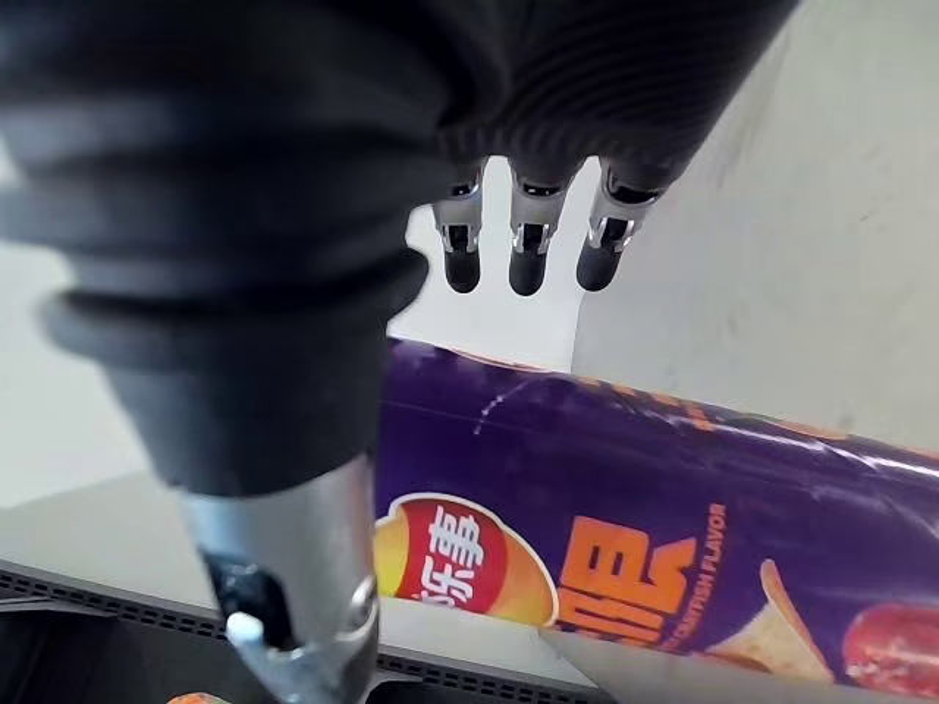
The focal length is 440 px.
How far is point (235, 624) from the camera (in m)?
0.070
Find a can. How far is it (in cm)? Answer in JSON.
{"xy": [660, 515], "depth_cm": 10.6}
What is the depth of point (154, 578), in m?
0.660
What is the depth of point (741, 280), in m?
0.389
